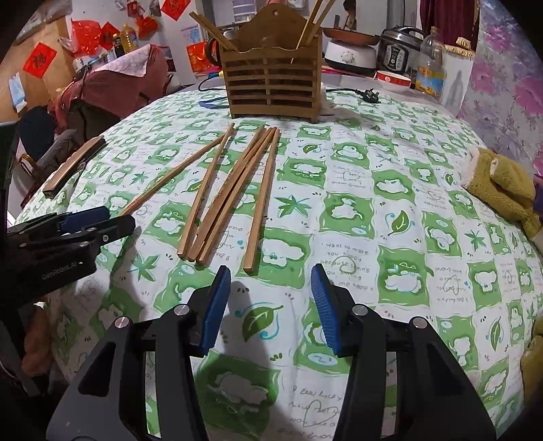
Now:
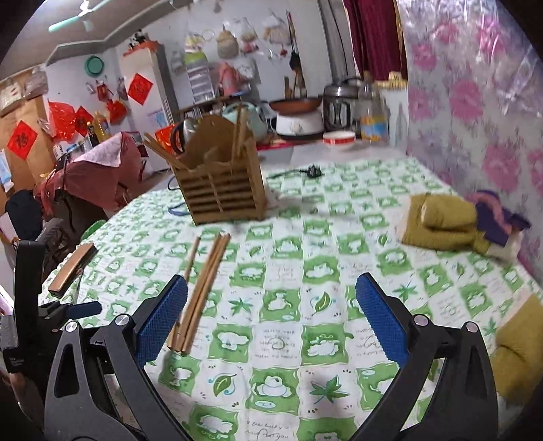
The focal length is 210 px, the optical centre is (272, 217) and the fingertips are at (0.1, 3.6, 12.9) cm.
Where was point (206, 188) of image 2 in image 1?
[257, 74]
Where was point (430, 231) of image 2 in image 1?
[495, 188]
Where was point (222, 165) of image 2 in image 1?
[283, 50]
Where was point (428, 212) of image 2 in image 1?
[499, 168]
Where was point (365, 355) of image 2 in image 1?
[444, 301]
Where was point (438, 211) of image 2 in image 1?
[508, 172]
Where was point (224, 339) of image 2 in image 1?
[267, 248]
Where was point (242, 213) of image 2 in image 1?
[293, 110]
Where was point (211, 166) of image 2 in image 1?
[269, 50]
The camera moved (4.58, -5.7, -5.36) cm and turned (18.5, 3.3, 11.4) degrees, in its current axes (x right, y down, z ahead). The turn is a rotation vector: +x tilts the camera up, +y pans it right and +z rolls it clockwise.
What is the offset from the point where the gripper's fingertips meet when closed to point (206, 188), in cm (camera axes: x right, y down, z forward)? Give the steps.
Match in image 1: (257, 74)
Lens distortion: too large to triangulate
Depth ≈ 35.6 cm
Right of the camera ≈ -11.6 cm
Down from the camera ≈ -5.1 cm
From the fingertips = (right, down, depth) - fingertips = (-11.6, -5.1, 35.6) - (0.1, 3.6, 12.9) = (-11.7, -8.7, 22.7) cm
Between the fingers? no
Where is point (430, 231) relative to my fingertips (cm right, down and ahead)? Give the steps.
Match in image 1: (495, 188)
Lens distortion: too large to triangulate
Depth ≈ 21.9 cm
Right of the camera ≈ 21.0 cm
Down from the camera ≈ 1.9 cm
From the fingertips = (right, down, depth) - fingertips = (21.0, 1.9, 21.9) - (0.1, 3.6, 12.9) = (20.9, -1.7, 9.0) cm
Between the fingers? no
